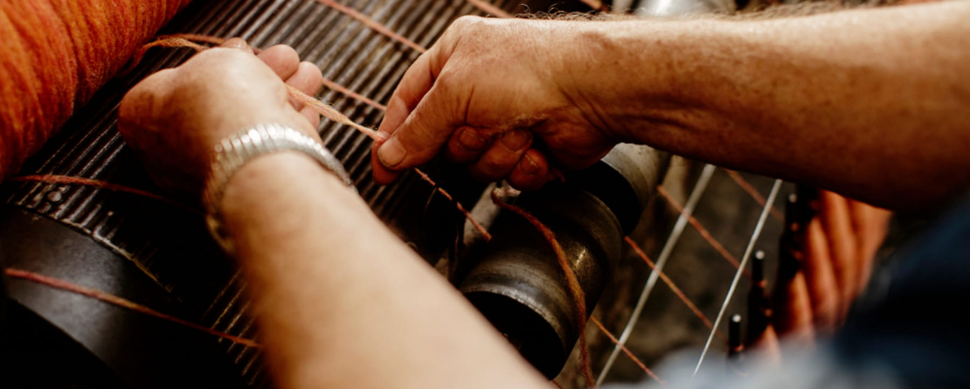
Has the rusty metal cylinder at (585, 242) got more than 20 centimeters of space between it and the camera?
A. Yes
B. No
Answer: A.
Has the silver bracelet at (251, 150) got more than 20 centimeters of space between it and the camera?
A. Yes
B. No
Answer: A.
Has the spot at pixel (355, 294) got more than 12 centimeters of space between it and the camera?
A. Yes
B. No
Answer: A.
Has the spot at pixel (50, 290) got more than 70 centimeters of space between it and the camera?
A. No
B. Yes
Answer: A.
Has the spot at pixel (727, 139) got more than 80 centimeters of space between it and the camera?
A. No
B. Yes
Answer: A.
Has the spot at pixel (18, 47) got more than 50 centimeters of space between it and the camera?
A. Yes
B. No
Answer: B.
